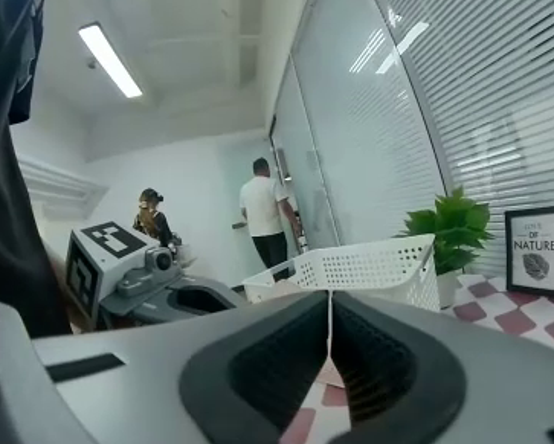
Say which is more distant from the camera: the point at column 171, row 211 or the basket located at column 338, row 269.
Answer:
point at column 171, row 211
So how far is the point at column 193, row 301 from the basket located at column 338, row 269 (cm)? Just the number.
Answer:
45
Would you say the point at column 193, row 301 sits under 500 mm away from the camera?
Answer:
yes
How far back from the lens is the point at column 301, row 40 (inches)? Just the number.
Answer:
57
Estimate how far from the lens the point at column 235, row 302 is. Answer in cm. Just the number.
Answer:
23
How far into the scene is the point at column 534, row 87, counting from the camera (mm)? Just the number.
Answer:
248
